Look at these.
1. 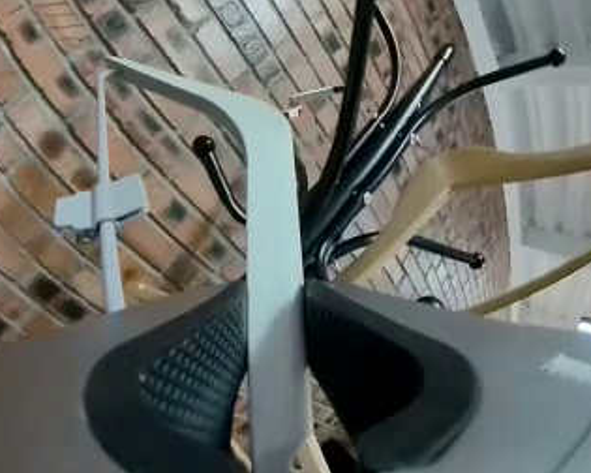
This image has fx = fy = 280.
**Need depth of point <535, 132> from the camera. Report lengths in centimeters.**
140.2cm

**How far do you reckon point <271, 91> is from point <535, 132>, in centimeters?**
180.9cm

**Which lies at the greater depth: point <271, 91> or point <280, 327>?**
Point <271, 91>

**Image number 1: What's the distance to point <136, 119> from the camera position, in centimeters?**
37.2cm

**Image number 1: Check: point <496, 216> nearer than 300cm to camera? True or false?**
True

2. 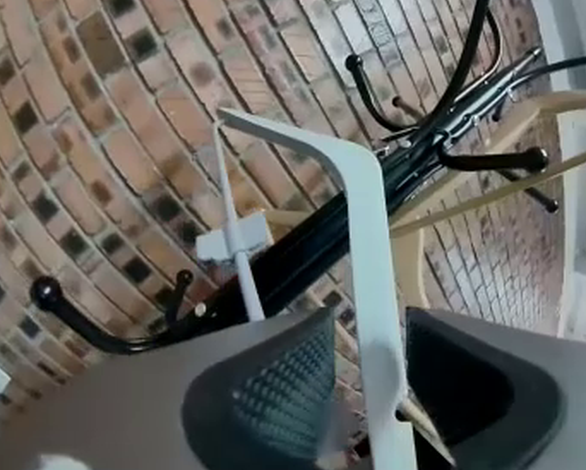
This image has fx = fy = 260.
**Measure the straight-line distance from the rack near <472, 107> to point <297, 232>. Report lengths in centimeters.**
25.1cm

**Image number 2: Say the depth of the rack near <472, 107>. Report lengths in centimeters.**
23.2cm

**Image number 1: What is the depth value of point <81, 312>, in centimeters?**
42.8cm

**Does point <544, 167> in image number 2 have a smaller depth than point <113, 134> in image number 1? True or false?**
True

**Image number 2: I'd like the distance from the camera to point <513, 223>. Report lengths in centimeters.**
81.2cm

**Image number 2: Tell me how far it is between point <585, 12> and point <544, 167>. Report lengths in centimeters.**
157.3cm

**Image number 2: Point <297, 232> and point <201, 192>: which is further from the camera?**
Point <201, 192>

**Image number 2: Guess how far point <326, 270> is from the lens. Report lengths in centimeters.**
25.5cm

